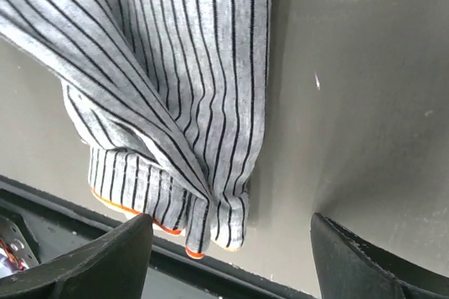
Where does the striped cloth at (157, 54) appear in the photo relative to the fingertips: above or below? above
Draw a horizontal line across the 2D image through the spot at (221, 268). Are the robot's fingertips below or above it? above
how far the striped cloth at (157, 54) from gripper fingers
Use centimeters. 8 centimetres
